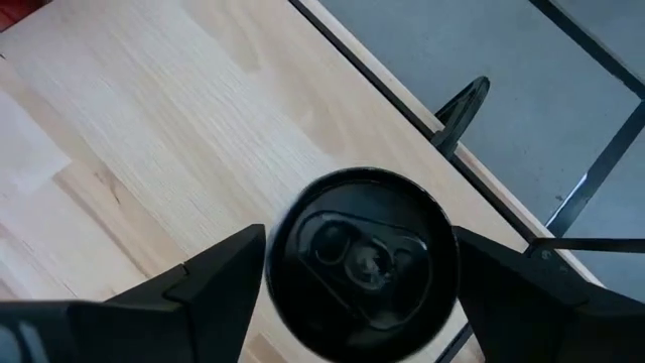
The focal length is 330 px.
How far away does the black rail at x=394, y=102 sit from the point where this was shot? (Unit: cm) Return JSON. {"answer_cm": 27.6}
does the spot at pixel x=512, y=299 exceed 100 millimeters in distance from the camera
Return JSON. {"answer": false}
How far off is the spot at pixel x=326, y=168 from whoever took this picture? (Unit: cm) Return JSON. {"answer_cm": 25.3}
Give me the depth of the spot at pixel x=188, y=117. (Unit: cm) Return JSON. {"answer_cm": 25.0}
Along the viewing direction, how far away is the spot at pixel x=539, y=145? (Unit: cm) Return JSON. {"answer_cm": 88.6}
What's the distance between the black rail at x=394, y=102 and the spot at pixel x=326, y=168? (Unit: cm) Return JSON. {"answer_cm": 8.4}
